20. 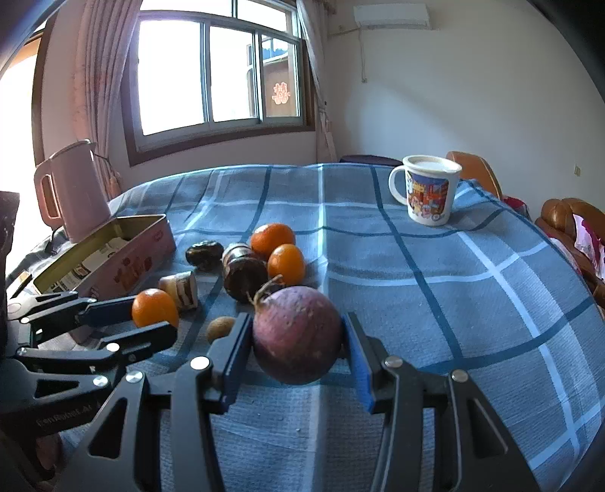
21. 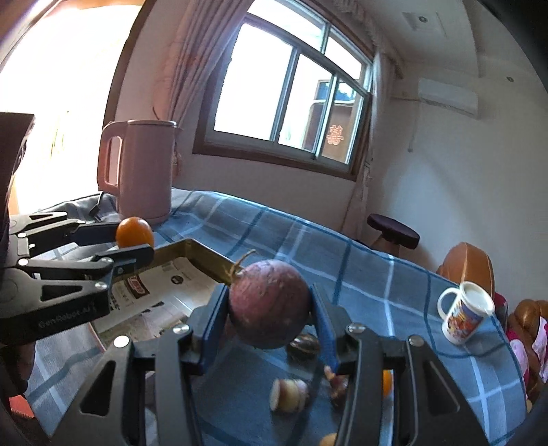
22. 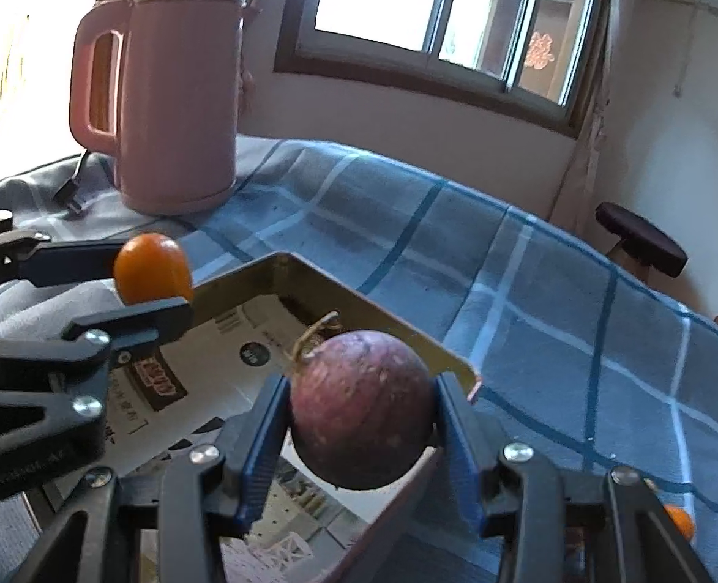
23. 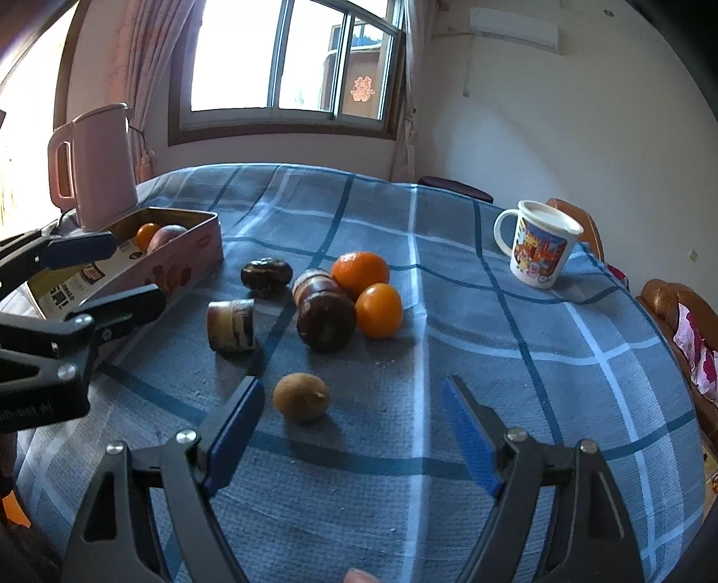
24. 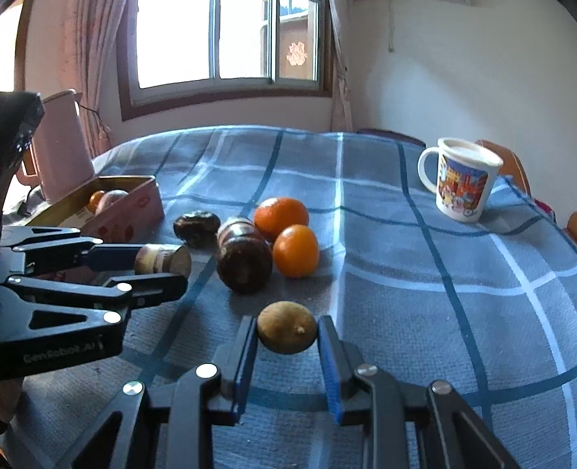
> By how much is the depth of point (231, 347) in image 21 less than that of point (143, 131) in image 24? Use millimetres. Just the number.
861
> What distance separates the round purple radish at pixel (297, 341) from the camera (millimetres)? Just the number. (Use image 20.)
93
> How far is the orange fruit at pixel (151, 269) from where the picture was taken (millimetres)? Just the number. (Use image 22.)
130
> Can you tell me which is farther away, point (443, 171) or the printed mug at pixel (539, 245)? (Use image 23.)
point (443, 171)
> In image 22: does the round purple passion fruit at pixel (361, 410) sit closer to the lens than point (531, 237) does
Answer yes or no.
yes
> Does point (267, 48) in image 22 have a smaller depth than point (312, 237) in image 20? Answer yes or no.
no
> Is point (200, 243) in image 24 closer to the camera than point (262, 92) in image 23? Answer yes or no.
yes
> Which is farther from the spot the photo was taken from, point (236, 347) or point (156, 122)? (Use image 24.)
point (156, 122)
